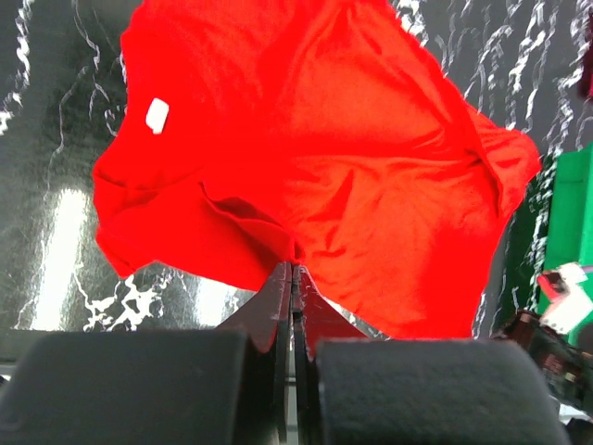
line length the surface at (34, 273) to the surface at (460, 45)	58 cm.
the surface at (309, 216) distance from the surface at (160, 62)	22 cm.
camera range to the surface at (460, 45)	50 cm.
farther-by the surface at (439, 273) vs the surface at (309, 216)	9 cm.
depth at the surface at (34, 273)	32 cm.
